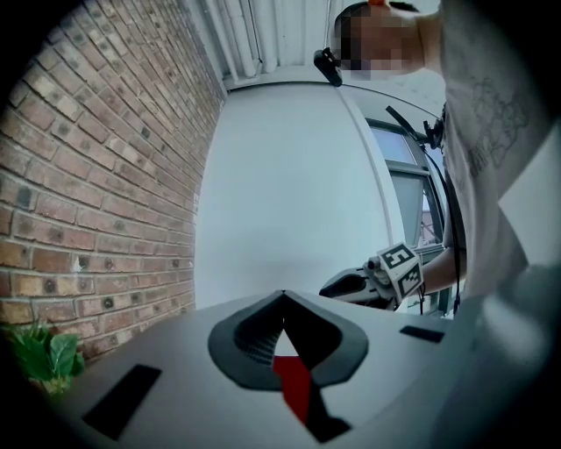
Of the pair the spot at 351,185 and the spot at 340,124, the one farther out is the spot at 340,124.
As the crow flies, the spot at 356,142 to the spot at 340,124 is 19.7 cm.
Checking the spot at 320,250 against the spot at 312,143, the one with less depth is the spot at 320,250.
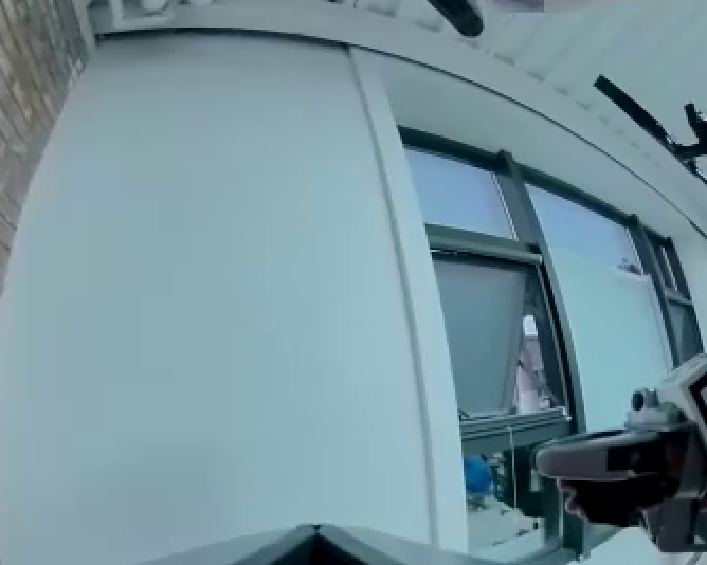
Of the pair the spot at 233,517 and the spot at 221,111, the one farther out is the spot at 221,111.
As the crow flies, the spot at 221,111 to the spot at 233,517 is 117.5 cm.
Checking the spot at 130,530 against the spot at 396,331, the one with less depth is the spot at 130,530.
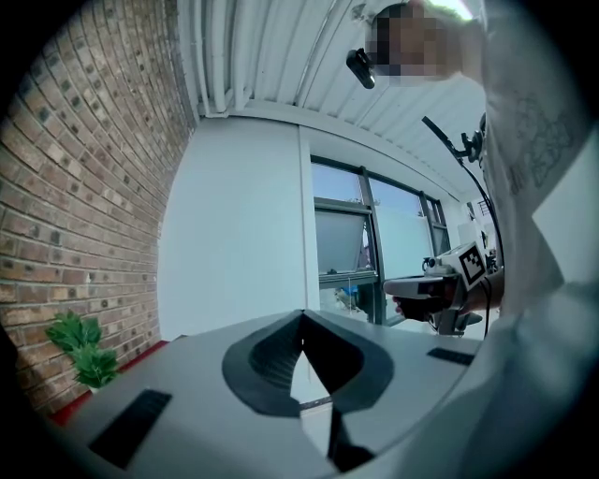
Of the pair the spot at 237,334 and the spot at 362,204, the one farther out is the spot at 362,204.
As the crow flies, the spot at 331,258 to the spot at 183,267 is 139.0 cm.
Checking the spot at 183,267 against the spot at 375,185, the one with less depth is the spot at 183,267.
